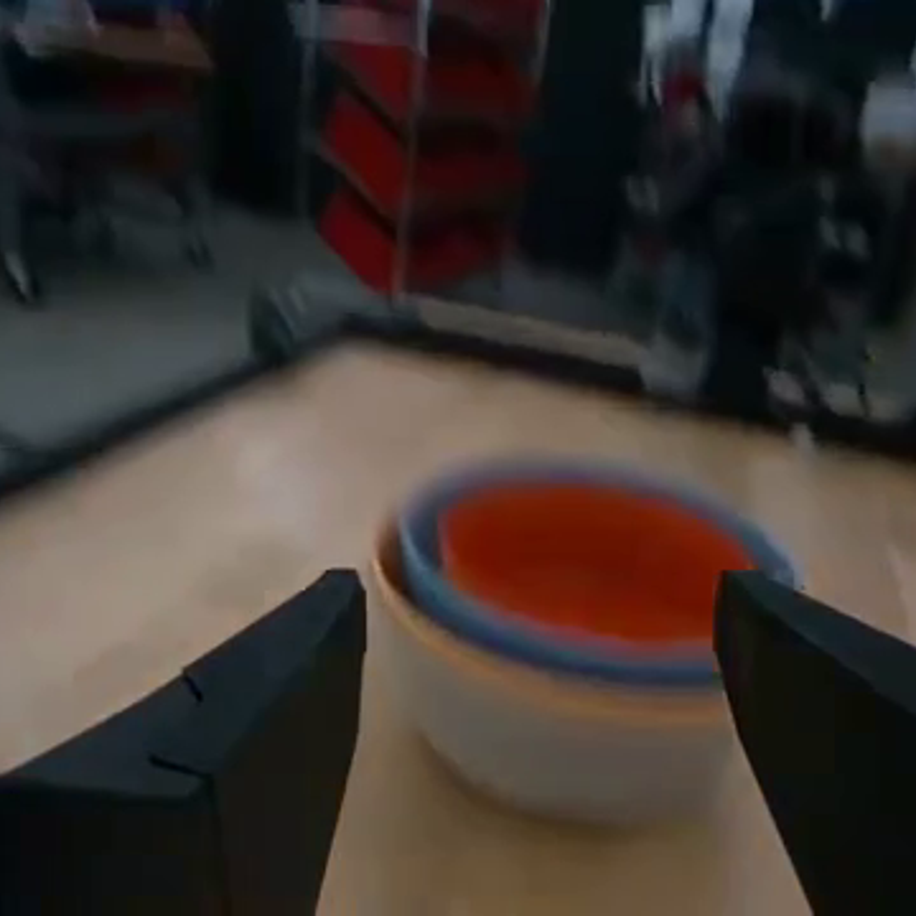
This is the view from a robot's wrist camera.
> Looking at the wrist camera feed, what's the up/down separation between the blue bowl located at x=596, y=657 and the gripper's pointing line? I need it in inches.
3.4 in down in the wrist view.
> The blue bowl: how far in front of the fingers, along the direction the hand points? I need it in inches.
Roughly 4.8 in.
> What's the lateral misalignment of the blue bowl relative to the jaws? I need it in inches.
Roughly 1.1 in right for the blue bowl.
